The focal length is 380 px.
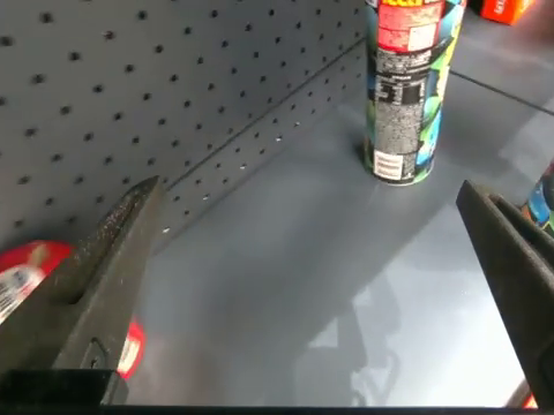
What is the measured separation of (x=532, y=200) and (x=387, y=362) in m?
0.163

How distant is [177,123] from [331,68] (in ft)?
0.582

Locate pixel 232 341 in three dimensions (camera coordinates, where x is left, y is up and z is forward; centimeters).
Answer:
(3.5, -10.6, 30.0)

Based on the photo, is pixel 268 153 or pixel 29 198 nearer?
pixel 29 198

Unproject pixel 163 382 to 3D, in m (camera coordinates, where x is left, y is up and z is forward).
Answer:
(0.087, -0.134, 0.291)

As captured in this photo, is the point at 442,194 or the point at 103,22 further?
the point at 442,194

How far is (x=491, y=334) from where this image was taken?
0.268 meters

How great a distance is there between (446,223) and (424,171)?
0.172ft

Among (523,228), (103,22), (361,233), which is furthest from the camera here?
(361,233)

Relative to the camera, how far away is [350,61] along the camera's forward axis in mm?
407

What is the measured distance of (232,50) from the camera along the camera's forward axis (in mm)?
308

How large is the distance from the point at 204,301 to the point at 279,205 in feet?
0.371

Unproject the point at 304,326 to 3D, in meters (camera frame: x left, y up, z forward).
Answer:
(-0.021, -0.093, 0.296)

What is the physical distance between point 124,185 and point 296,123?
18.4 centimetres

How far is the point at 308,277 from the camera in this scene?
320 millimetres

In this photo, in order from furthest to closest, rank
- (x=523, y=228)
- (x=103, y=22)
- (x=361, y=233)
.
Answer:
(x=361, y=233) → (x=103, y=22) → (x=523, y=228)

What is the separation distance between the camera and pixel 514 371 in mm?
253

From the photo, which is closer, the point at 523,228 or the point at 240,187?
the point at 523,228

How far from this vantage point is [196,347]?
302 mm

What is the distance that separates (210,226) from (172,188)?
0.055m

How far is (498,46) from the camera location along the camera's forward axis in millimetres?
454

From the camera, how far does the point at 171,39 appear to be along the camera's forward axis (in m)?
0.271

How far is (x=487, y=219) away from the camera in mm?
105
